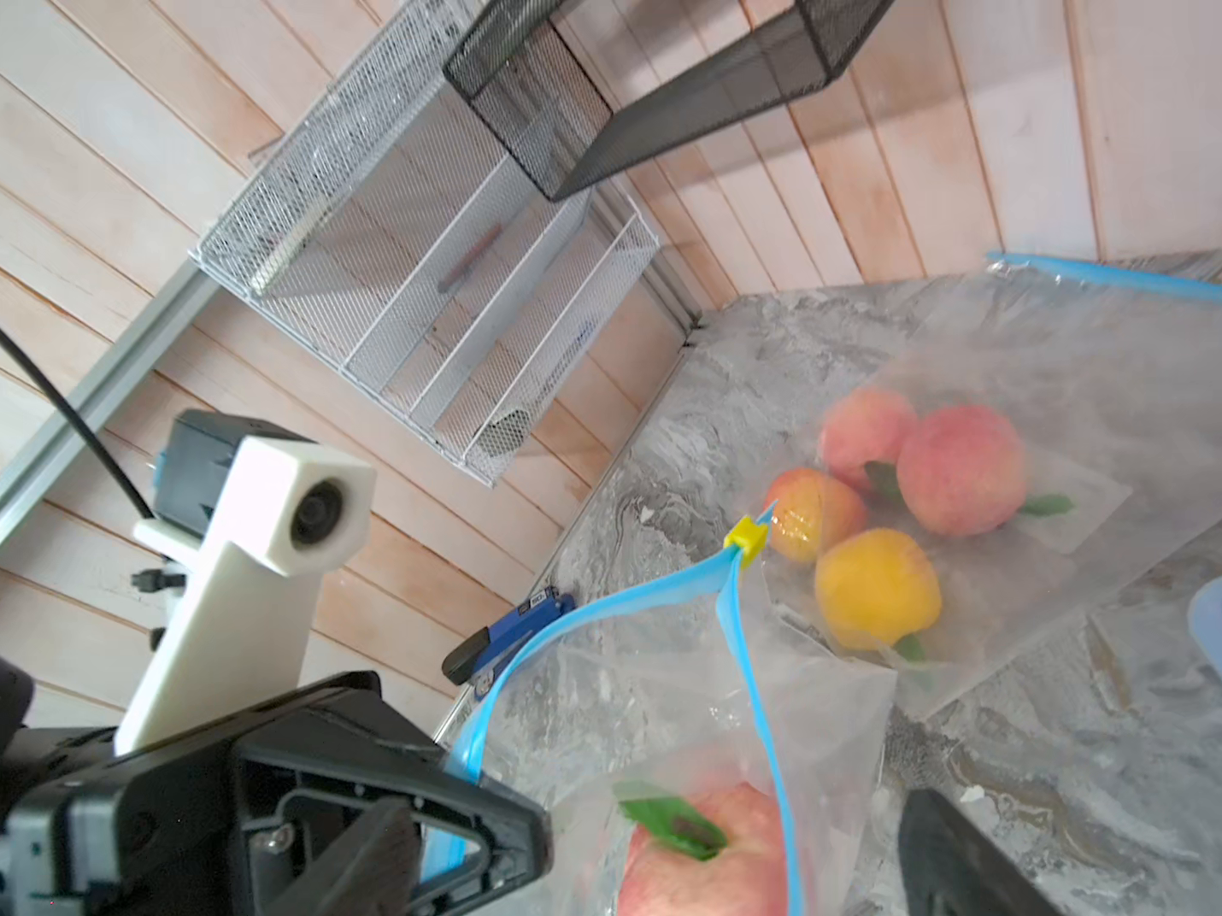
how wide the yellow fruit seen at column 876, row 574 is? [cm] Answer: approximately 7.0 centimeters
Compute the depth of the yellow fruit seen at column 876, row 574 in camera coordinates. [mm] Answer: approximately 346 millimeters
